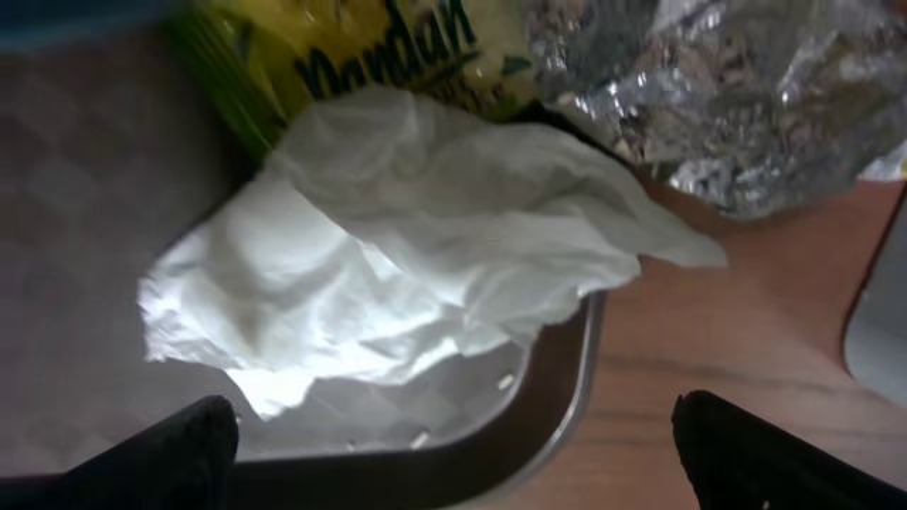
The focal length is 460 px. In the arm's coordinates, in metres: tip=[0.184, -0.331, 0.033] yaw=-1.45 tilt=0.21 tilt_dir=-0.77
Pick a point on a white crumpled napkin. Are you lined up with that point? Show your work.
White crumpled napkin: pixel (411, 269)
Going straight down, the gripper lands at: (437, 357)
Offset right in the image: about -0.008 m
Offset up in the image: about 0.028 m
Image right, in the arm's axes = (cos(yaw), sin(yaw)) = (cos(-1.45), sin(-1.45)) = (0.121, -0.993)
Image up, in the arm's axes = (-sin(yaw), cos(yaw)) = (0.993, 0.121)
Move = offset right * image right + offset up * image up = -0.008 * (0.121, -0.993) + 0.028 * (0.993, 0.121) = (0.027, 0.011) m
New position = tip + move = (0.184, -0.331) + (0.027, 0.011) = (0.211, -0.320) m
Distance to move = sqrt(0.027^2 + 0.011^2) = 0.029 m
Lined up (within 0.02 m)? 0.029 >= 0.02, so no
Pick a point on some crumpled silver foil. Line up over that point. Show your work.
Crumpled silver foil: pixel (709, 85)
Going straight down, the gripper lands at: (437, 357)
Offset right in the image: about 0.052 m
Offset up in the image: about 0.066 m
Image right, in the arm's axes = (cos(yaw), sin(yaw)) = (cos(-1.45), sin(-1.45)) = (0.121, -0.993)
Image up, in the arm's axes = (-sin(yaw), cos(yaw)) = (0.993, 0.121)
Move = offset right * image right + offset up * image up = 0.052 * (0.121, -0.993) + 0.066 * (0.993, 0.121) = (0.072, -0.044) m
New position = tip + move = (0.184, -0.331) + (0.072, -0.044) = (0.256, -0.375) m
Distance to move = sqrt(0.072^2 + (-0.044)^2) = 0.084 m
Lined up already (within 0.02 m)? 0.084 >= 0.02, so no
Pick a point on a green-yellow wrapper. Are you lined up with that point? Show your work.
Green-yellow wrapper: pixel (369, 50)
Going straight down, the gripper lands at: (437, 357)
Offset right in the image: about -0.014 m
Offset up in the image: about 0.072 m
Image right, in the arm's axes = (cos(yaw), sin(yaw)) = (cos(-1.45), sin(-1.45)) = (0.121, -0.993)
Image up, in the arm's axes = (-sin(yaw), cos(yaw)) = (0.993, 0.121)
Move = offset right * image right + offset up * image up = -0.014 * (0.121, -0.993) + 0.072 * (0.993, 0.121) = (0.070, 0.023) m
New position = tip + move = (0.184, -0.331) + (0.070, 0.023) = (0.254, -0.308) m
Distance to move = sqrt(0.070^2 + 0.023^2) = 0.074 m
Lined up (within 0.02 m)? 0.074 >= 0.02, so no
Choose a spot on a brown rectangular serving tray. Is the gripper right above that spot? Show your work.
Brown rectangular serving tray: pixel (567, 411)
Going straight down, the gripper lands at: (437, 357)
Offset right in the image: about 0.041 m
Offset up in the image: about -0.028 m
Image right, in the arm's axes = (cos(yaw), sin(yaw)) = (cos(-1.45), sin(-1.45)) = (0.121, -0.993)
Image up, in the arm's axes = (-sin(yaw), cos(yaw)) = (0.993, 0.121)
Move = offset right * image right + offset up * image up = 0.041 * (0.121, -0.993) + (-0.028) * (0.993, 0.121) = (-0.023, -0.044) m
New position = tip + move = (0.184, -0.331) + (-0.023, -0.044) = (0.161, -0.375) m
Distance to move = sqrt((-0.023)^2 + (-0.044)^2) = 0.050 m
Lined up (within 0.02 m)? 0.050 >= 0.02, so no
